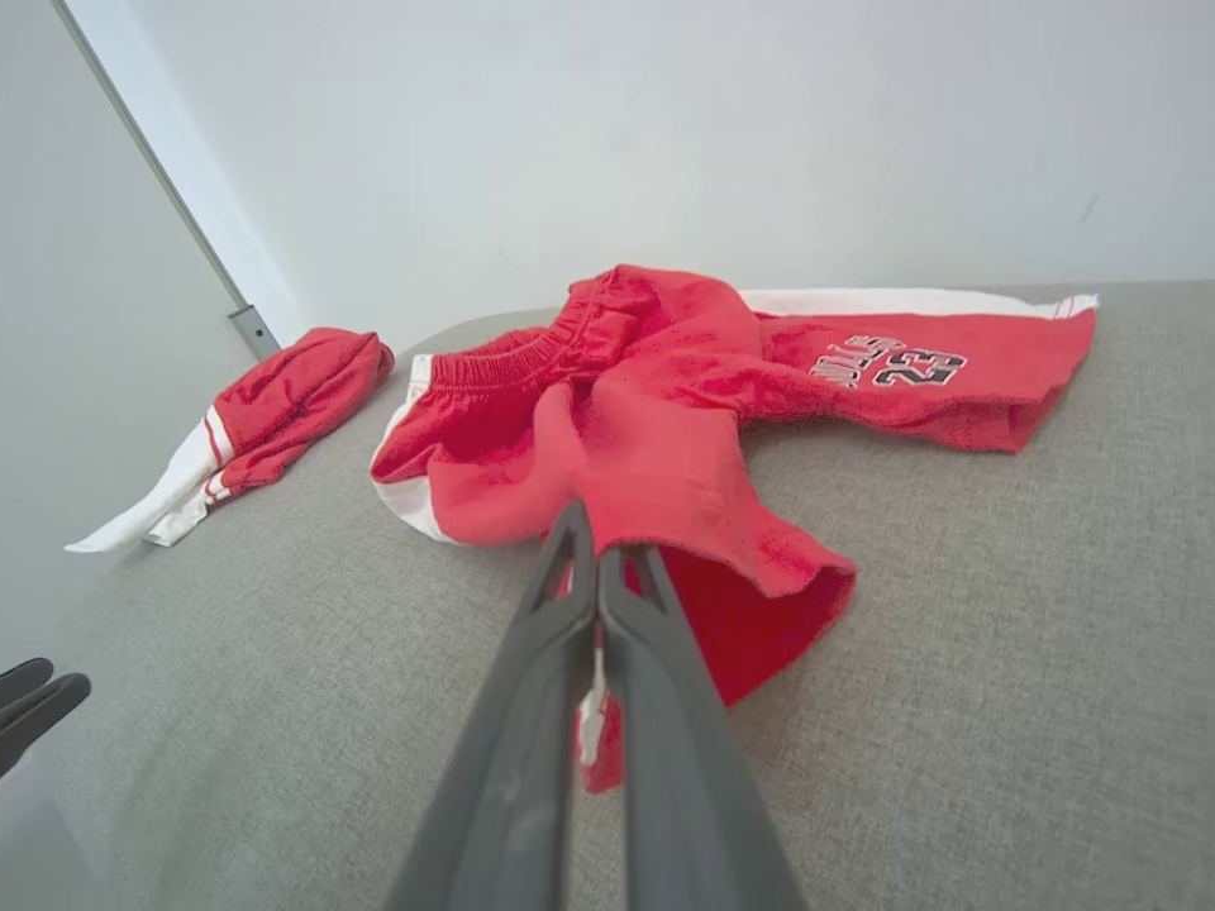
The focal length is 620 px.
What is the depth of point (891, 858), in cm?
14.4
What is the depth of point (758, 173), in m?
0.545
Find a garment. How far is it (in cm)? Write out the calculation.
Position in the image: (301, 390)
Opposite edges: (126, 544), (365, 334)
Size in the image = sqrt((365 - 126)^2 + (544 - 334)^2) = 318 px
Real size: about 22.9 cm
Depth = focal length * real size / size in the image = 620 * 22.9 / 318 = 44.6 cm
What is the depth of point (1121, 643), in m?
0.161
